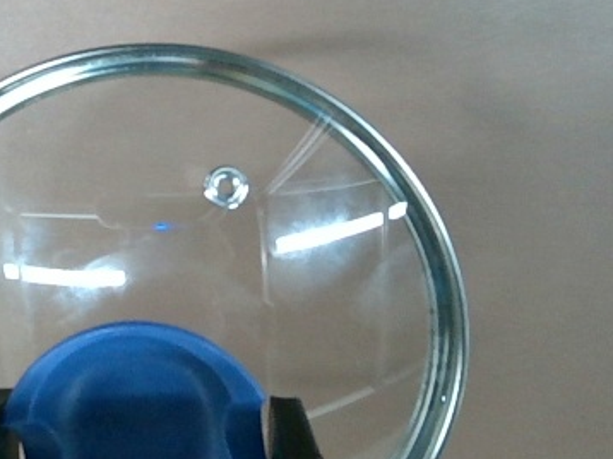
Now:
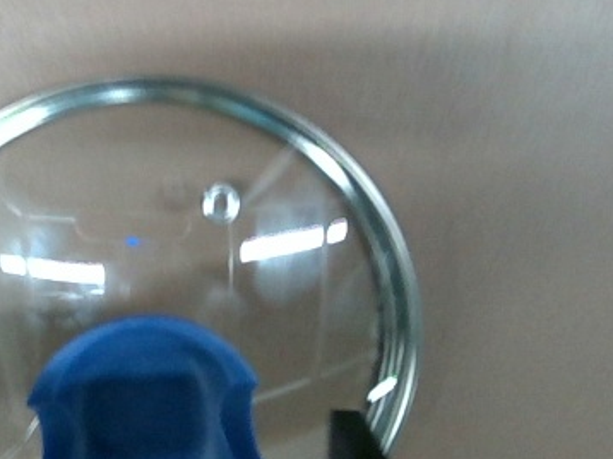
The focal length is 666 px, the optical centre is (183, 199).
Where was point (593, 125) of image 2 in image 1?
[347, 72]
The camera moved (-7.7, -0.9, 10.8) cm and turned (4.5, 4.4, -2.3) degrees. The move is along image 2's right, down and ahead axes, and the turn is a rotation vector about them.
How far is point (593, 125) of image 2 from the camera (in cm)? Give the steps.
Match in image 1: (347, 72)
Lens distortion: small
Without the rotation = (347, 72) rotated by (-4.5, -4.4, 2.3) degrees = (296, 133)
Parallax in x = 296 - 593 = -297 px
Pixels from centre = 296 - 183 = 113 px
Depth = (focal length · move right - pixels from centre · move ahead) / parallax = (666 · (-7.7) - 113 · 10.8) / (-297) = (-5128.2 - 1220.4) / (-297) = -6348.6 / (-297) = 21.4 cm
